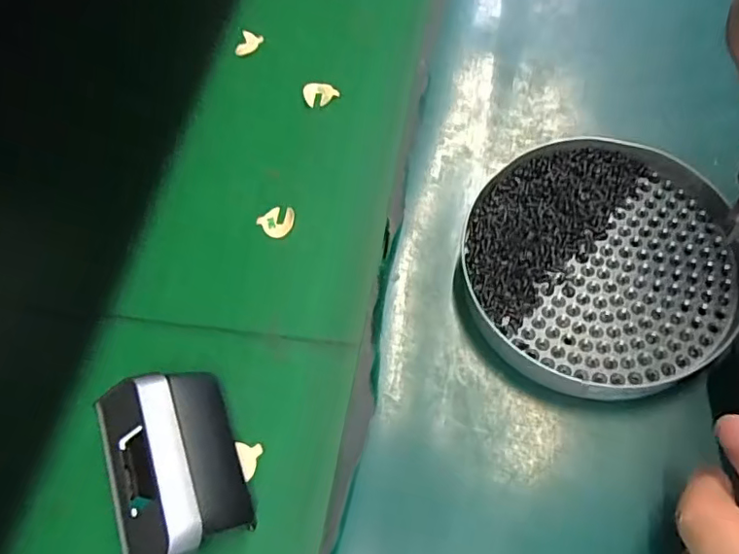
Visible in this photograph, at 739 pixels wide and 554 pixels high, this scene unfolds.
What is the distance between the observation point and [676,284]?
0.744 feet

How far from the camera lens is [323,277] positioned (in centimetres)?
27.7

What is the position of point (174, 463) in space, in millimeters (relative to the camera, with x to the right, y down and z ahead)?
(-73, 70, 219)

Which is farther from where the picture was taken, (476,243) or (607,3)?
(607,3)

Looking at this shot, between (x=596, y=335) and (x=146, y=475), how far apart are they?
0.601ft

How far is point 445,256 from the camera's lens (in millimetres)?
258

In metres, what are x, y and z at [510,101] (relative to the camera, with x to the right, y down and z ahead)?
(0.075, -0.093, 0.295)

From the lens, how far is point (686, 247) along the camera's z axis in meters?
0.233

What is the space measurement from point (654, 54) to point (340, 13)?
0.631 ft

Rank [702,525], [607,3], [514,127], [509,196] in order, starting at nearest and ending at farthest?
[702,525], [509,196], [514,127], [607,3]

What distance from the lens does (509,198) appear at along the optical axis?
0.822ft

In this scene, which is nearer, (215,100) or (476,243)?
(476,243)

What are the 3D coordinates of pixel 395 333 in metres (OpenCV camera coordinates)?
(0.011, 0.024, 0.244)

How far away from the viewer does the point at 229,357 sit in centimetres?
27.3

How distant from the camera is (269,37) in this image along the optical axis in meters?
0.359

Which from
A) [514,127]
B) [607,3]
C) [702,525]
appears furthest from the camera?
[607,3]

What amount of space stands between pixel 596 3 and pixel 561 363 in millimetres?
224

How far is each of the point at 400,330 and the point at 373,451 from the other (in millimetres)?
51

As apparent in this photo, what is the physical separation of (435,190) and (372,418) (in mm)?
112

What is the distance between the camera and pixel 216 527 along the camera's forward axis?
0.213 meters

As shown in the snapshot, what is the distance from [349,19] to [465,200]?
168mm

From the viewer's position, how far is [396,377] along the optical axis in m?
0.237

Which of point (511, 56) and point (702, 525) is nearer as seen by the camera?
point (702, 525)
